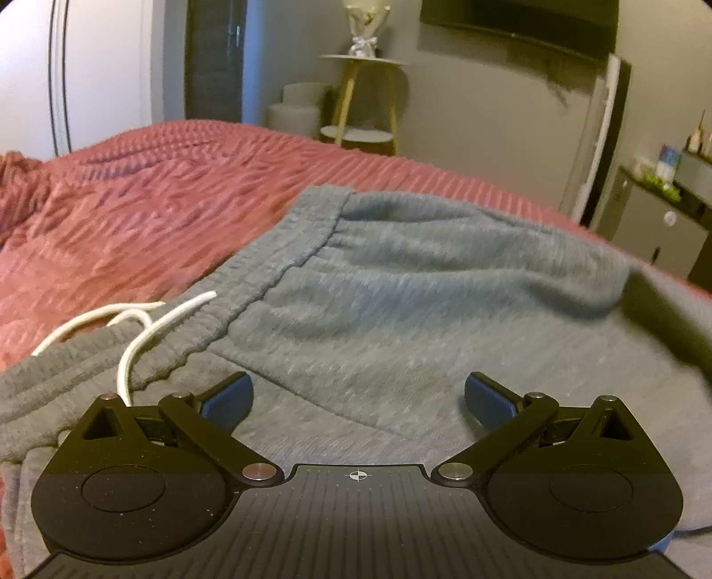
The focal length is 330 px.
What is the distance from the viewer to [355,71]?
134.3cm

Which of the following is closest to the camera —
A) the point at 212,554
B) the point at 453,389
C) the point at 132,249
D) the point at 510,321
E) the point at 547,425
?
the point at 212,554

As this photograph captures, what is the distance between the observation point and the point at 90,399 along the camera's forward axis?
0.430 ft

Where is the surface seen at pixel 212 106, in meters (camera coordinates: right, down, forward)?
(-1.167, -1.537, 2.217)

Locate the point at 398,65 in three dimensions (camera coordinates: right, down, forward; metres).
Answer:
(0.215, -1.217, 1.454)

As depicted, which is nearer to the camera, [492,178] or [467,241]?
[467,241]

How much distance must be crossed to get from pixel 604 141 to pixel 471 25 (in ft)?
2.712

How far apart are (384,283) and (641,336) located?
229 mm

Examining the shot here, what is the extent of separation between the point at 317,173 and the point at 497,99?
57.45 inches

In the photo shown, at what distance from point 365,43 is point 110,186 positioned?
1.442 m

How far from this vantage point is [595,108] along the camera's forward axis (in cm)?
108.7

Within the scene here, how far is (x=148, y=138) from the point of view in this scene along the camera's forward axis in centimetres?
48.8

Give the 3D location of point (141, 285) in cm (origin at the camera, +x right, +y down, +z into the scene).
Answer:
(-17.0, -0.9, 22.6)

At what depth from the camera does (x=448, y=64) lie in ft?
4.545

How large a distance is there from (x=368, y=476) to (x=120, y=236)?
0.326 metres

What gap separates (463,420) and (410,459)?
3.4cm

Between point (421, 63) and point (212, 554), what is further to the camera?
point (421, 63)

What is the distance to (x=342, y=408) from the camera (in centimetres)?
15.3

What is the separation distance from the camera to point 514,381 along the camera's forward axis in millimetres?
171

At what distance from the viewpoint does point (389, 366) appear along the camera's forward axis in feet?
0.586

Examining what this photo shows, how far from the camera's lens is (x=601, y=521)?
0.125 ft

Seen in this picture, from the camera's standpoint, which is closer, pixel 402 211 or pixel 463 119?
pixel 402 211

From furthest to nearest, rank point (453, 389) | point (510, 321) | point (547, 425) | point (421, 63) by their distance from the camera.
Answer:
point (421, 63)
point (510, 321)
point (453, 389)
point (547, 425)
